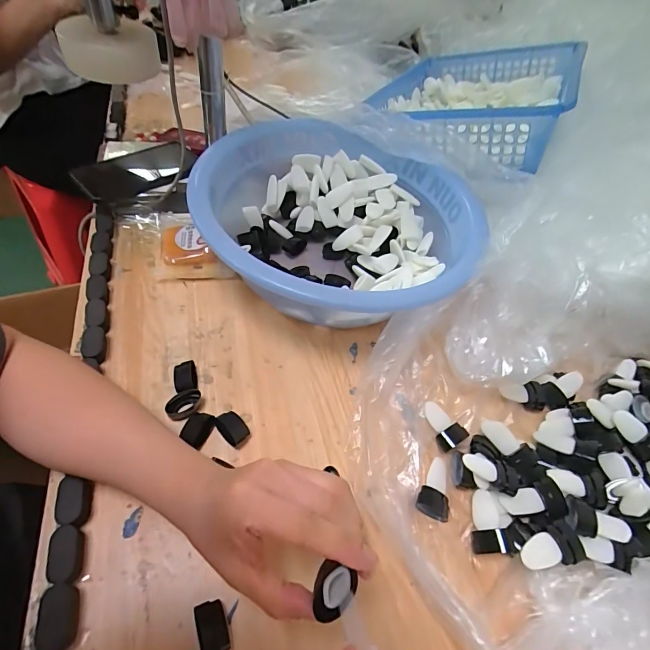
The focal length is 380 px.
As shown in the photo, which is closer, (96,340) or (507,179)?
(96,340)

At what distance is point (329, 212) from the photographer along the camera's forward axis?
55.2 cm

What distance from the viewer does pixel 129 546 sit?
29.8 centimetres

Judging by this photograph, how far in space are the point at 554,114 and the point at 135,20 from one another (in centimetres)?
50.0

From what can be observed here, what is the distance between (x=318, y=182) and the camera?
1.876ft

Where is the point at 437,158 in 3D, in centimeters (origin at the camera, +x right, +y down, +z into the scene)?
(17.1, -25.4, 57.9)

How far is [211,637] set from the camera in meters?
0.265

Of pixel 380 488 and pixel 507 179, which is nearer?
pixel 380 488

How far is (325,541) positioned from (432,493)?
6.57 inches

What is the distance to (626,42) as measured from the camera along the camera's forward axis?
69.7cm

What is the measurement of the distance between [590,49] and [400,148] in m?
0.495

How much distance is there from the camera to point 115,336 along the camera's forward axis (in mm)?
413

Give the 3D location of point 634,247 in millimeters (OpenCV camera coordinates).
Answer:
(396, -100, 485)

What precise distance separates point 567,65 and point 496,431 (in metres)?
0.813

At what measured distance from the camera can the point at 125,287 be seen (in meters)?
0.457

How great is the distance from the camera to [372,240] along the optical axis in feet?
1.745

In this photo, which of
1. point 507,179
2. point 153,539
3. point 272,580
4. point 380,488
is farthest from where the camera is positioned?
point 507,179

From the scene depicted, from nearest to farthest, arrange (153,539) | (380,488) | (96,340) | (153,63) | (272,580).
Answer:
(272,580)
(153,539)
(380,488)
(96,340)
(153,63)

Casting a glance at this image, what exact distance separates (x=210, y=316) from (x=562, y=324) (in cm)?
39.2

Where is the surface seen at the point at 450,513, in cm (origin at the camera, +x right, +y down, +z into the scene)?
(11.3, 16.9, 34.2)

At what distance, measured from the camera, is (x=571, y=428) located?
403mm

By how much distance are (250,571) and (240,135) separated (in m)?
0.498

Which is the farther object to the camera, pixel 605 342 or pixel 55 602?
pixel 605 342
